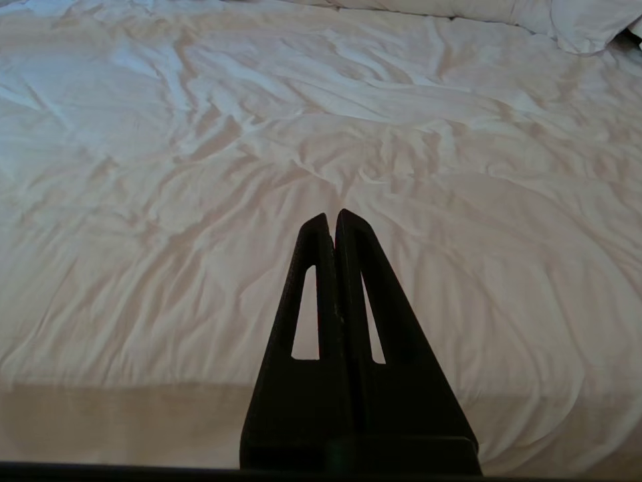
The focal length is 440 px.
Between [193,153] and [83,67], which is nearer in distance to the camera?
[193,153]

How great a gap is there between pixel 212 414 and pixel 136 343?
0.099 metres

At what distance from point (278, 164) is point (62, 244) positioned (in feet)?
0.943

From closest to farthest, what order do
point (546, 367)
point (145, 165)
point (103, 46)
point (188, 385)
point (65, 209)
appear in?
point (188, 385) < point (546, 367) < point (65, 209) < point (145, 165) < point (103, 46)

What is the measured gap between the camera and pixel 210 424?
414 millimetres

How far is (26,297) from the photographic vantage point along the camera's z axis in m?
0.407

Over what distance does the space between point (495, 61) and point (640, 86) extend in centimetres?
27.9

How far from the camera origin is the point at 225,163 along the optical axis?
586 mm

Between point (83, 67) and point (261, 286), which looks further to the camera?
point (83, 67)

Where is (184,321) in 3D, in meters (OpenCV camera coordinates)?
(-0.133, 0.078, 0.409)

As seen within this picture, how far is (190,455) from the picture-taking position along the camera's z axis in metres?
0.436

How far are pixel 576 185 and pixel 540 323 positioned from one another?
267mm

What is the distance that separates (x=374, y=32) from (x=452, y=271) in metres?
0.781

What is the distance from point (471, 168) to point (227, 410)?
0.458 meters

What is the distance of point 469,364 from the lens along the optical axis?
0.418 m

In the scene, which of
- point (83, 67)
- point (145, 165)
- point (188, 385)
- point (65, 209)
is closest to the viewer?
point (188, 385)

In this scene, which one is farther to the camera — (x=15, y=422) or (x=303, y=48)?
(x=303, y=48)

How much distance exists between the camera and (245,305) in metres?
0.422

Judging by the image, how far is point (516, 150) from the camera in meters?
0.670

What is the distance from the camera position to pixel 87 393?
38.8 cm

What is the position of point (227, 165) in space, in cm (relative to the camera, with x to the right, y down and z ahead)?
(-12.8, -10.2, 58.4)

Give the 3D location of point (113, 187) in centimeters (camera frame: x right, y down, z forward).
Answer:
(-26.1, -6.7, 52.7)

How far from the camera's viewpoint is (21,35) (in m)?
0.869
